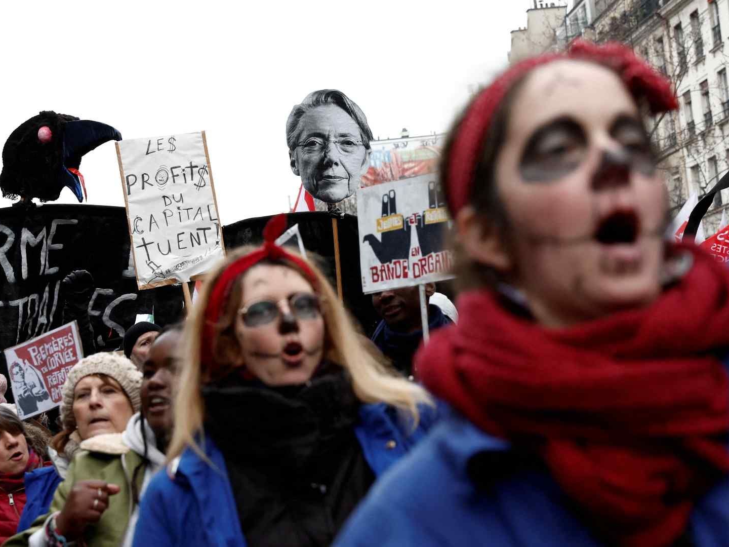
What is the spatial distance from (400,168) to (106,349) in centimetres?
411

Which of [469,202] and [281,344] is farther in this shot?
[281,344]

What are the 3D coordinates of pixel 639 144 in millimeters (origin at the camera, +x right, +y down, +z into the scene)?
(361, -170, 1407)

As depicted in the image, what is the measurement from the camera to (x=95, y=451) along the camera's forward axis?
3901mm

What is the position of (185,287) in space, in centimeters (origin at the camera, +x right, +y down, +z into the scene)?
(-120, 9, 722)

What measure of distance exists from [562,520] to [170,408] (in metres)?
2.64

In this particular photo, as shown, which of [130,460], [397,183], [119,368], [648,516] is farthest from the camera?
[397,183]

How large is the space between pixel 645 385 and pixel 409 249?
18.9ft

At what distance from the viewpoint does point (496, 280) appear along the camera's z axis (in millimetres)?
1468

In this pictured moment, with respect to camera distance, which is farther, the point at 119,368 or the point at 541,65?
the point at 119,368

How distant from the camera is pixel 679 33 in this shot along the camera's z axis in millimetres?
44453

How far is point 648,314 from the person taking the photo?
1246mm

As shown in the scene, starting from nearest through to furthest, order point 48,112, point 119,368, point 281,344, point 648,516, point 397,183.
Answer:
point 648,516 → point 281,344 → point 119,368 → point 397,183 → point 48,112

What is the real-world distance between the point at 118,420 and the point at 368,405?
7.33 feet

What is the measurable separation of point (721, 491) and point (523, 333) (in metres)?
0.29

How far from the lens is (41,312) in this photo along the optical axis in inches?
332

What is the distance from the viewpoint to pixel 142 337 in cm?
593

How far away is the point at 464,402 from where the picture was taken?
51.8 inches

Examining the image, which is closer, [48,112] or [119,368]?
[119,368]

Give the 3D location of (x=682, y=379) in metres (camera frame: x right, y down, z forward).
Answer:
(0.36, 0.12, 1.21)

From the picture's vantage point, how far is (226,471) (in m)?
2.71

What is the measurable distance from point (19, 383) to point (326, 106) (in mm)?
4746

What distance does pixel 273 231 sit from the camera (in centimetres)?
315
